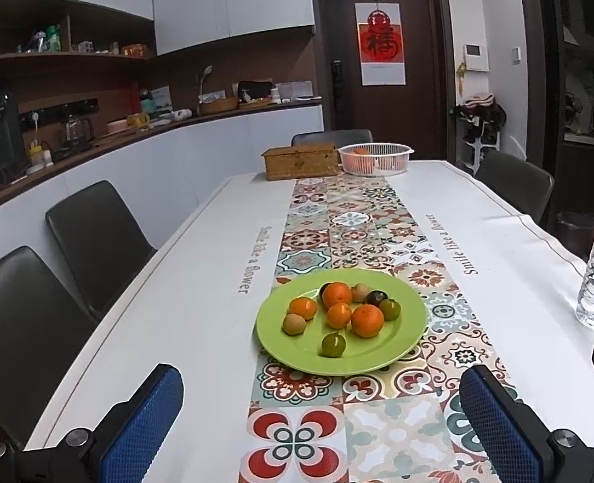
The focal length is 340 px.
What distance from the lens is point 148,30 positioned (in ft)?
5.909

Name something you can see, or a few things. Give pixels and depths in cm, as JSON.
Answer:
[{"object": "white basket", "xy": [375, 157], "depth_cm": 105.6}, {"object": "wicker box", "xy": [301, 163], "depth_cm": 114.9}, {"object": "green plate", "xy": [395, 347], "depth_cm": 35.6}]

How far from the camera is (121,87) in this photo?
1.934m

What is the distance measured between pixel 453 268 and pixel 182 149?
6.136 feet

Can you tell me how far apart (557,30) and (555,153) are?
0.802 metres

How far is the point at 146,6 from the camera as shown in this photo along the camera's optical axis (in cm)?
161.4

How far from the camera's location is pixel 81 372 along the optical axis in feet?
1.276

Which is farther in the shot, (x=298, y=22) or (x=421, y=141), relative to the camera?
(x=421, y=141)

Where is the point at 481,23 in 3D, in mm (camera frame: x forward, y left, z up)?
(1831, -1304, 1655)

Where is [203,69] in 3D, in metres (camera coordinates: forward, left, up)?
(2.114, 0.675, 1.229)

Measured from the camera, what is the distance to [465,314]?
413mm

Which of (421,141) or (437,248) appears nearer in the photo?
(437,248)

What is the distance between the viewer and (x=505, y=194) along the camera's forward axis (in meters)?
0.810

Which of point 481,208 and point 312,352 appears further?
point 481,208

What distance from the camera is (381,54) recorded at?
2.193 m

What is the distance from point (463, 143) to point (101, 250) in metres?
2.319

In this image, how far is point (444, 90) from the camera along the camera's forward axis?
2153 mm

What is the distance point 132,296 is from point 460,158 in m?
2.382
